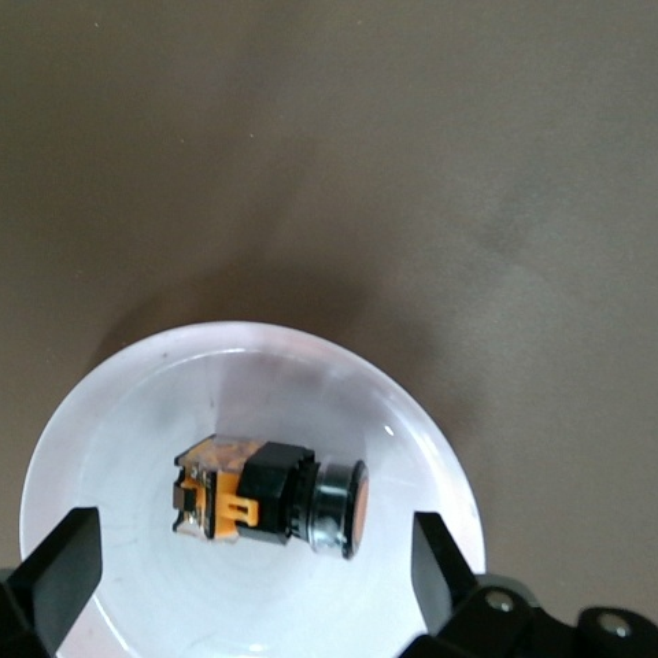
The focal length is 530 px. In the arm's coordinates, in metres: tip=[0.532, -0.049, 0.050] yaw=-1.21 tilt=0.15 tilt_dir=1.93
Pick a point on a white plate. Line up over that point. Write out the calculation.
White plate: pixel (176, 595)
Going straight down, the gripper lands at: (272, 500)
Error right in the image ≈ -0.050 m
Error up in the image ≈ -0.062 m
Image right, in the arm's axes = (cos(yaw), sin(yaw)) = (cos(-1.21), sin(-1.21)) = (0.353, -0.936)
Image up, in the arm's axes = (-sin(yaw), cos(yaw)) = (0.936, 0.353)
Move = error right × image right + error up × image up = -0.050 × (0.353, -0.936) + (-0.062) × (0.936, 0.353) = (-0.076, 0.025) m
New position = tip + move = (0.532, -0.049) + (-0.076, 0.025) = (0.456, -0.024) m
Length of the move = √((-0.076)² + 0.025²) = 0.080 m
Lined up already (within 0.02 m)? 0.080 ≥ 0.02, so no
